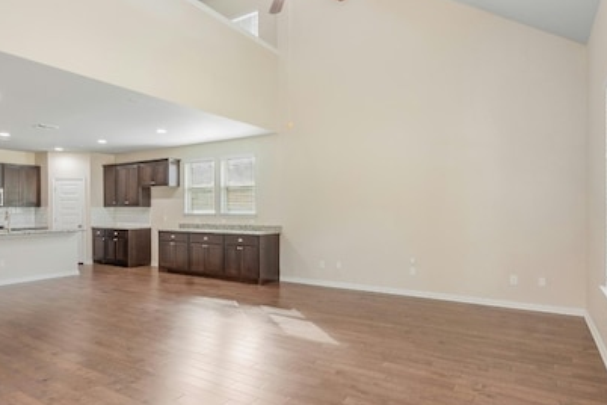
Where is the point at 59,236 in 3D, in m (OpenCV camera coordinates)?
(-4.64, 0.65, 7.32)

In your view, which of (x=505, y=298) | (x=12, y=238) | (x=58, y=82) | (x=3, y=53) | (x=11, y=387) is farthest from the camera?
(x=12, y=238)

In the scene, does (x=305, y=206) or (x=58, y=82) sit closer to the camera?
(x=58, y=82)

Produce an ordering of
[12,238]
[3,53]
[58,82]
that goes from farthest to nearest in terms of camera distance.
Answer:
[12,238] → [58,82] → [3,53]

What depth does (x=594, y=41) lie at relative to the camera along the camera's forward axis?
4431mm

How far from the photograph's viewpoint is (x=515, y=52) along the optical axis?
531cm

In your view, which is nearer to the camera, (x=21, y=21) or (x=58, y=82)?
(x=21, y=21)

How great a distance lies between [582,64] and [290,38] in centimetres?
426

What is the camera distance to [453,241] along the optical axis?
18.6ft

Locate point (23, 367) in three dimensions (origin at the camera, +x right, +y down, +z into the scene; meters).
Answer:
(-2.24, 1.32, 3.03)

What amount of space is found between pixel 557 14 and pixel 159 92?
4.38 meters

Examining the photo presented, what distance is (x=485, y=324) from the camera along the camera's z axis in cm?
456

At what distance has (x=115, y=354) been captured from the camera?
338 cm

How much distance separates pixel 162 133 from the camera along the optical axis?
272 inches

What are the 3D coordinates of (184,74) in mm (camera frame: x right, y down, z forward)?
(-1502, -1585, 5001)

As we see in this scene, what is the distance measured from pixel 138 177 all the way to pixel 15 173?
2.66 metres

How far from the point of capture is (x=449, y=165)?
18.7 feet

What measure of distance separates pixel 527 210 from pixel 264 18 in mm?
5486

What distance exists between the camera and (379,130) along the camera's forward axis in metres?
6.25

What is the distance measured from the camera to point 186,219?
8388 millimetres

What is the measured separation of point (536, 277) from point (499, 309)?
59cm

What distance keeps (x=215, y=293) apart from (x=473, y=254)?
3674 mm

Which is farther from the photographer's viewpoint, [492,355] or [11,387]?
[492,355]
